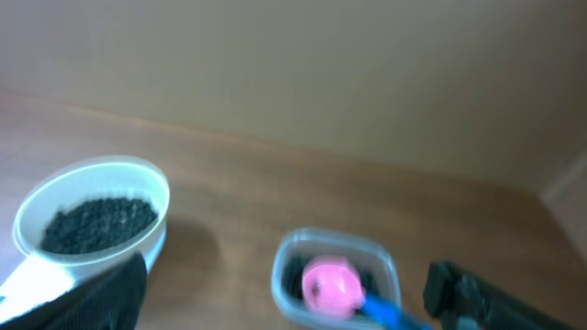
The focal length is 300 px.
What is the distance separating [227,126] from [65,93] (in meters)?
0.388

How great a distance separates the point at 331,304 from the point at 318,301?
1.7cm

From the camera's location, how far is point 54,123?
2.099 ft

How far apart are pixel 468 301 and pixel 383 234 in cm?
47.6

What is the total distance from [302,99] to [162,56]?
0.294 meters

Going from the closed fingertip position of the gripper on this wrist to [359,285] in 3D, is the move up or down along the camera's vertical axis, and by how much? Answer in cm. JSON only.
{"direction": "down", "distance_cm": 11.7}

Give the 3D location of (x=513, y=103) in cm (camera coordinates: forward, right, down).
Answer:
(55.4, 41.9, -11.6)

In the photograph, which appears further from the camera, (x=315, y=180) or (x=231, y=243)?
(x=315, y=180)

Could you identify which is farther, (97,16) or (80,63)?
(80,63)

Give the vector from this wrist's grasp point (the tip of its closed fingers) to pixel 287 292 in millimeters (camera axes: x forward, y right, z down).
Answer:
(286, -4, 130)

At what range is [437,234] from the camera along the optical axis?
21.49 inches

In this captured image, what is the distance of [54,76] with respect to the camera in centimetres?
66.5

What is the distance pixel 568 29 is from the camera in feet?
1.539

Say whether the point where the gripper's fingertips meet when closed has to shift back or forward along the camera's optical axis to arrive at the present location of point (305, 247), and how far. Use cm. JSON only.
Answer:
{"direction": "forward", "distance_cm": 32.3}

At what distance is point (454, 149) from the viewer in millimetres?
636

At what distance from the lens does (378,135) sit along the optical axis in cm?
64.0

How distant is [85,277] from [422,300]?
45.5 cm

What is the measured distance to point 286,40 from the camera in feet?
1.780

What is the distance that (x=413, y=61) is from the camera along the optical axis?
20.96 inches

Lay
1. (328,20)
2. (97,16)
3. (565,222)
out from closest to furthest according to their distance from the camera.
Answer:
(328,20) → (97,16) → (565,222)

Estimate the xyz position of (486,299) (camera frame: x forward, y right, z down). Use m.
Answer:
(0.070, 0.047, 0.032)

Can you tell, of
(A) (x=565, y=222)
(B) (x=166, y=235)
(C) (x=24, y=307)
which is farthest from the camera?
(A) (x=565, y=222)

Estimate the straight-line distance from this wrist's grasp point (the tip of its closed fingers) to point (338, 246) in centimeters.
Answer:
33.9

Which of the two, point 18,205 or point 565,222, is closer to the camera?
point 18,205

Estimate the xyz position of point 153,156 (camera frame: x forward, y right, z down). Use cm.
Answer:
(60.0, -27.7, -1.7)

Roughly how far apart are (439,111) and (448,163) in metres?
0.140

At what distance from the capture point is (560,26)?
1.531ft
